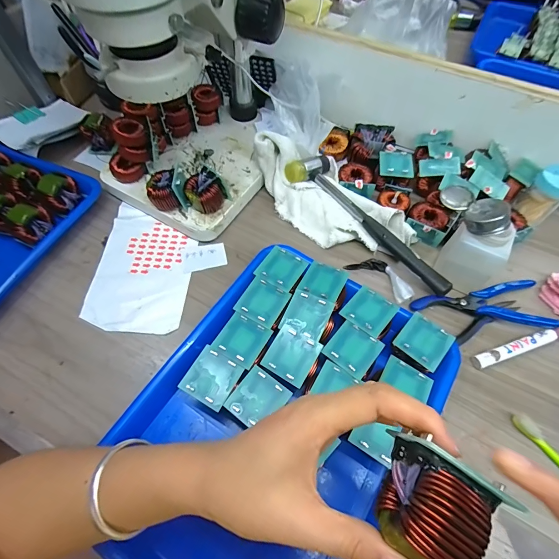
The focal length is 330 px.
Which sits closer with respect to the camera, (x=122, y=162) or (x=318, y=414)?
(x=318, y=414)

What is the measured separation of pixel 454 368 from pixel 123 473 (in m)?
0.304

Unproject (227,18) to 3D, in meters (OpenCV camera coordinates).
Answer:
(-0.058, -0.293, 0.373)

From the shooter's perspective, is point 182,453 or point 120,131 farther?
point 120,131

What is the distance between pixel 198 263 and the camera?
0.429 meters

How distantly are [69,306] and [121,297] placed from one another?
5.8cm

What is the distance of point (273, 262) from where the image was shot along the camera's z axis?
1.219 feet

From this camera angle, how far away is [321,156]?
1.628 ft

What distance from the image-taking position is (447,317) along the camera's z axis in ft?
1.283

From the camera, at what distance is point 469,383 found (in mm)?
358

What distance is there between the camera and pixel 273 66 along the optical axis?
19.43 inches

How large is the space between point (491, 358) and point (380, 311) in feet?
0.439

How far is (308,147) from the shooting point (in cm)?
48.8

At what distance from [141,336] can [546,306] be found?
489mm

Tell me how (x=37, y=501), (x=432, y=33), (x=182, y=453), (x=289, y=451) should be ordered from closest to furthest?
(x=289, y=451)
(x=182, y=453)
(x=37, y=501)
(x=432, y=33)

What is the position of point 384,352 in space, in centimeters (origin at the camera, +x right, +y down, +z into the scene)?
(10.4, 7.2, 32.6)

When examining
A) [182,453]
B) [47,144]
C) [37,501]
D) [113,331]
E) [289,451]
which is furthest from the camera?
[47,144]

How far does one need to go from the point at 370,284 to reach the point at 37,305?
400 mm

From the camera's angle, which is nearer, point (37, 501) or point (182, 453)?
point (182, 453)

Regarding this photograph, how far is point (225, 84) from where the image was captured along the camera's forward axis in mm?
497

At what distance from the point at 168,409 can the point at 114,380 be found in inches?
2.72

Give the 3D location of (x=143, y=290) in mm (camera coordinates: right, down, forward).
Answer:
(-167, 14, 408)

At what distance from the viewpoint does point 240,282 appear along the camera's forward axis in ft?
1.254
